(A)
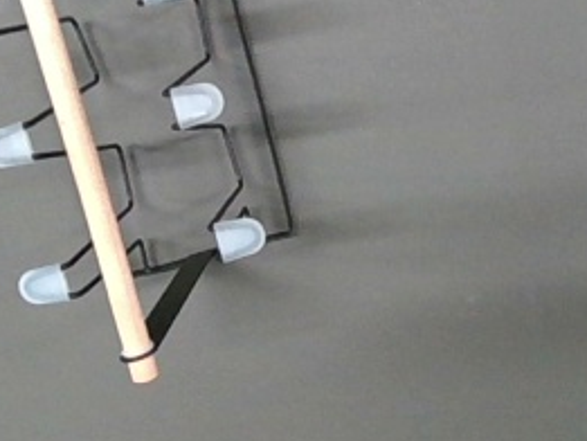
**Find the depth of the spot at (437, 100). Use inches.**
23.1

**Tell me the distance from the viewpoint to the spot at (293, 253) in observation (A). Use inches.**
24.4

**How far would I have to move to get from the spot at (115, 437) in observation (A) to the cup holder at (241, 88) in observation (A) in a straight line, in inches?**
10.9

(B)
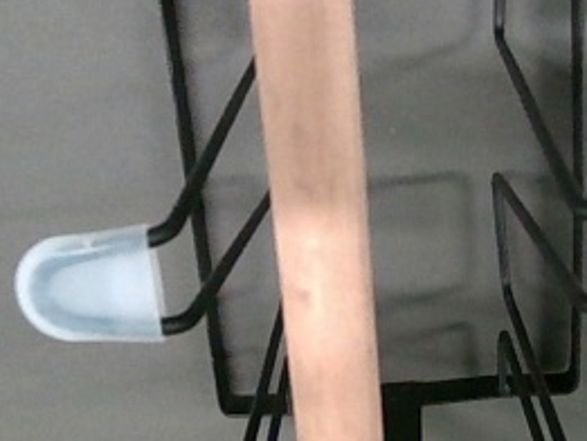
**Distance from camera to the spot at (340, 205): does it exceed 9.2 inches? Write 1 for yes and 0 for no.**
0

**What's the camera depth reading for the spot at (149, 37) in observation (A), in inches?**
23.3

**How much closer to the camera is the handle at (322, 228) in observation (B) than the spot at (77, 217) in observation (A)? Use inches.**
20.0

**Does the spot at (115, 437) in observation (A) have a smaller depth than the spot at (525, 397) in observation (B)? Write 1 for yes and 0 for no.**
0

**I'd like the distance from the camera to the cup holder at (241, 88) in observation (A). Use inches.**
23.4

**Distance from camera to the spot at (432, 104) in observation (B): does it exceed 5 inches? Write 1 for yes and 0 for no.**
1

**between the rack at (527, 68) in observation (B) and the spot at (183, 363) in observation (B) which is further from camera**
spot at (183, 363) in observation (B)

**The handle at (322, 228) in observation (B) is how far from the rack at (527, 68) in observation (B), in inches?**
7.5

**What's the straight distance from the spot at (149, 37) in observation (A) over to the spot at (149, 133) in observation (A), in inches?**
2.6

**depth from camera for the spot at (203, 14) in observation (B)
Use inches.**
11.5

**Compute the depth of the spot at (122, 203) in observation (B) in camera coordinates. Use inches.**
12.5

